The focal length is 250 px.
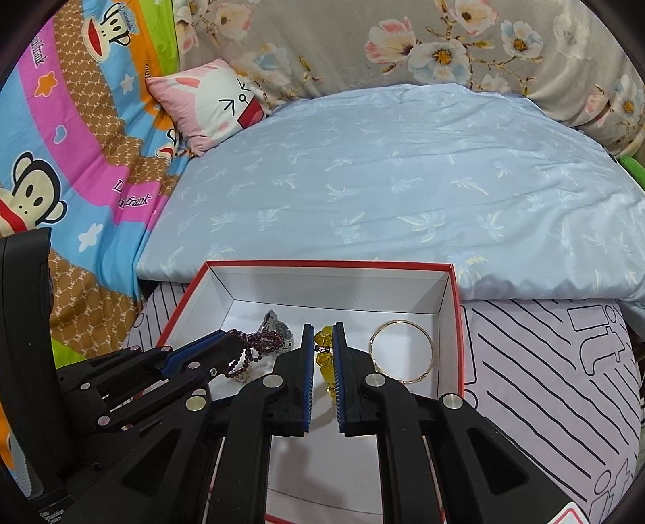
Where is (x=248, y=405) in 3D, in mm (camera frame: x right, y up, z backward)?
(-22, -40, -64)

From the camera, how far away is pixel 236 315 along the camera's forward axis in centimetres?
26.2

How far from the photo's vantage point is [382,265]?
0.185m

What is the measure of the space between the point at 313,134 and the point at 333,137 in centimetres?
6.1

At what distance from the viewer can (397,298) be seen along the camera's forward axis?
0.207 metres

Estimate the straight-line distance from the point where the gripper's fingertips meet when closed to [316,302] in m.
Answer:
0.110

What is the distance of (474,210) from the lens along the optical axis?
0.783 ft

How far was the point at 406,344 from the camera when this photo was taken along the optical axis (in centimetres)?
19.9

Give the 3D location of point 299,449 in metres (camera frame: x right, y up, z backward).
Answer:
(-0.019, -0.138, -0.157)

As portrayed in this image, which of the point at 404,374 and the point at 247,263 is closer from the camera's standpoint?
the point at 404,374

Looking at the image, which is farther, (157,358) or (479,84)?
(479,84)

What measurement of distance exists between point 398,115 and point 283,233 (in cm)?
49.2

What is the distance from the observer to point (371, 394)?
72 millimetres

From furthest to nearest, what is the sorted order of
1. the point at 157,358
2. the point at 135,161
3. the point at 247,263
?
the point at 135,161, the point at 247,263, the point at 157,358

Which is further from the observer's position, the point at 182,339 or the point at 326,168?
the point at 326,168

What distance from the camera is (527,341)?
0.535 ft

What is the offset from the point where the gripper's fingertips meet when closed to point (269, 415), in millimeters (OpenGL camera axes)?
(-18, -8, 63)

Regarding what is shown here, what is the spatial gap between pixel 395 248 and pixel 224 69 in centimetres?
92.3

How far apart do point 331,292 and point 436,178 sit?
0.217 meters

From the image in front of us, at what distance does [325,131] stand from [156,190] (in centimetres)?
39.6

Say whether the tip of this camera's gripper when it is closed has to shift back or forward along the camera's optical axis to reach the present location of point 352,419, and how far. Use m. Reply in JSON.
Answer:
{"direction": "back", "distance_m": 0.065}

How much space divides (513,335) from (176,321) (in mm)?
306

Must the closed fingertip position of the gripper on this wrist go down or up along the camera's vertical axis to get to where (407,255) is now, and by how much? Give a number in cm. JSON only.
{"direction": "up", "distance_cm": 5.1}

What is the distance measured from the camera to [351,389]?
7.7 centimetres

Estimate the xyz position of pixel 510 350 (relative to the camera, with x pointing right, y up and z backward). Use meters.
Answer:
(0.162, -0.069, -0.164)

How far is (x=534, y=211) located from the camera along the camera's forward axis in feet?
0.721

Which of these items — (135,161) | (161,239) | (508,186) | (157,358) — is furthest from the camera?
(135,161)
